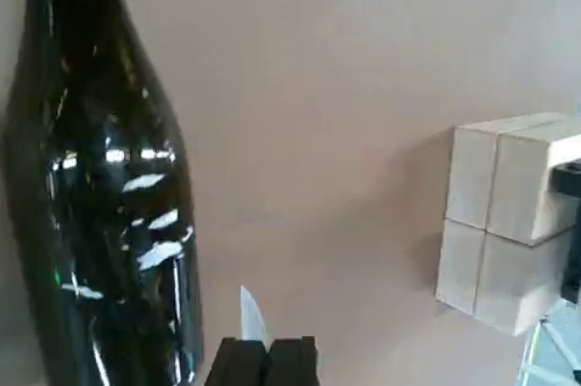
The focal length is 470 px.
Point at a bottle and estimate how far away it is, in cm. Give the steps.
Location: (106, 210)
Edge pixels: (4, 177), (185, 154)
Apparent size = sqrt((185 - 4)^2 + (177 - 154)^2) = 182 px
Actual size: about 7.9 cm
Distance = focal length * actual size / apparent size = 470 * 7.9 / 182 = 20.4 cm
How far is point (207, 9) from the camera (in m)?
0.284
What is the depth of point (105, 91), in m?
0.201
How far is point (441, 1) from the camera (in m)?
0.410
